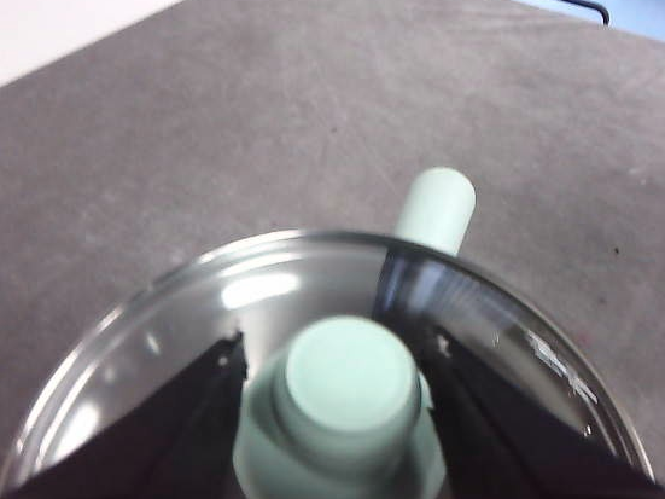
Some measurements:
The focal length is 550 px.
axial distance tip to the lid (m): 0.053
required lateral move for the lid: left
